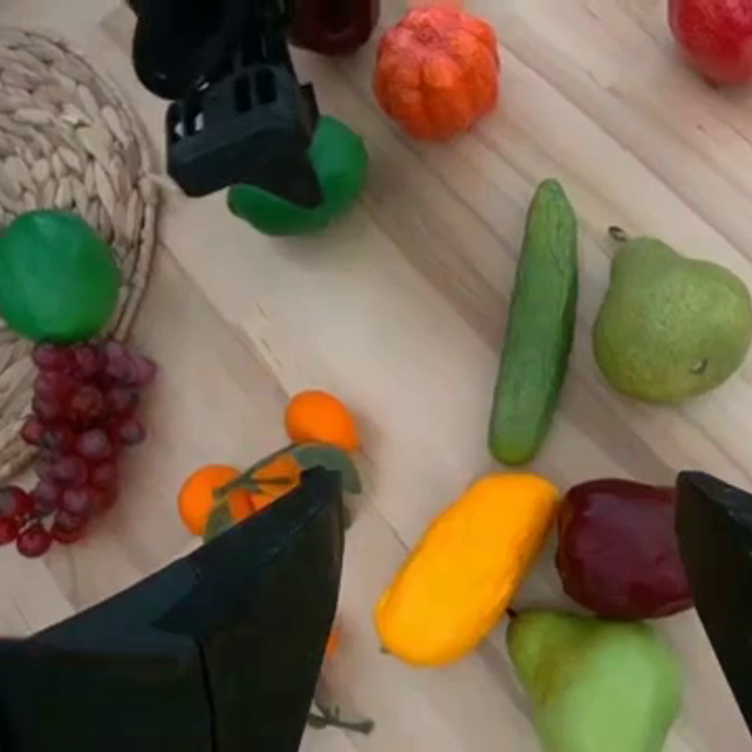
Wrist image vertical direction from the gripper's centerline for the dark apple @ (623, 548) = Down
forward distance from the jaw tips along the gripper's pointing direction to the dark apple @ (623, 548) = 17.0 cm
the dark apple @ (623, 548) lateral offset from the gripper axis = Right by 6.8 cm
